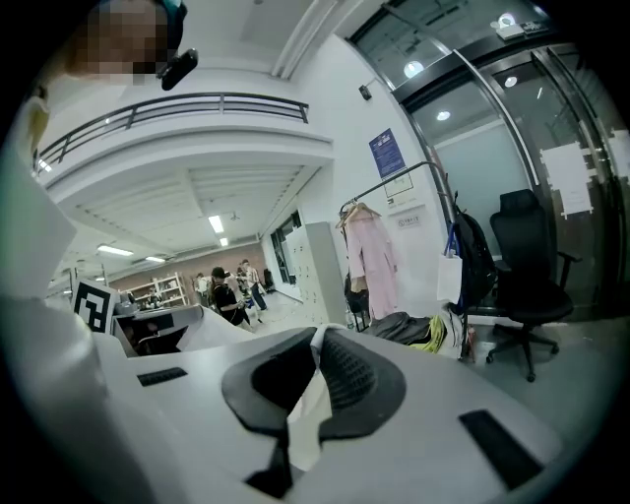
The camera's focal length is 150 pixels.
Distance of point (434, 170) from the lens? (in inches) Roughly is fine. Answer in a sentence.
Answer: In this image, the depth of point (434, 170) is roughly 47 inches.
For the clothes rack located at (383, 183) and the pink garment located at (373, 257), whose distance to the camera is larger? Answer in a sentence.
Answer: Out of the clothes rack located at (383, 183) and the pink garment located at (373, 257), the one further from the camera is the pink garment.
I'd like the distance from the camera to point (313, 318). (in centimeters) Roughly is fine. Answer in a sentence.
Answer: The distance between the lens and point (313, 318) is 268 centimeters.
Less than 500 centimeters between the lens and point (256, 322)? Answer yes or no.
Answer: yes
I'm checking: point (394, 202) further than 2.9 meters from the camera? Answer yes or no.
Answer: no
